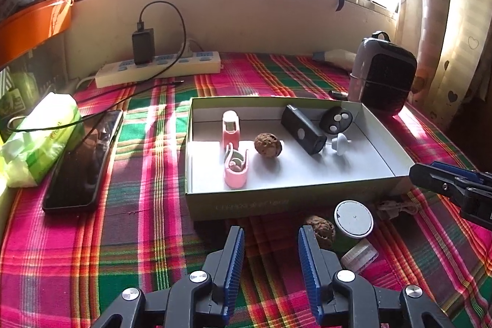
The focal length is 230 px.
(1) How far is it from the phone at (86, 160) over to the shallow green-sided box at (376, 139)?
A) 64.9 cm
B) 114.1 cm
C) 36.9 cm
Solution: C
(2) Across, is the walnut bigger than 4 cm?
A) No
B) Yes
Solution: A
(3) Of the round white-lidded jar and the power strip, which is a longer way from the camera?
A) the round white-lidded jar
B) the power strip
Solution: B
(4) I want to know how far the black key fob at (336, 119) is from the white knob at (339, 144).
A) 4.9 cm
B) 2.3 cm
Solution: A
